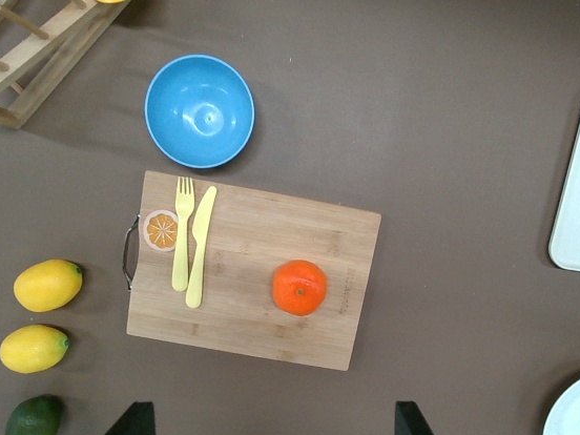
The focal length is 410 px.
- what sideways move puts the gripper in line with the orange near (301, 286)? (in millimeters)
- 9 millimetres right
- How far away from the viewer does the orange near (301, 286) sit? (in millimeters)
- 527 millimetres
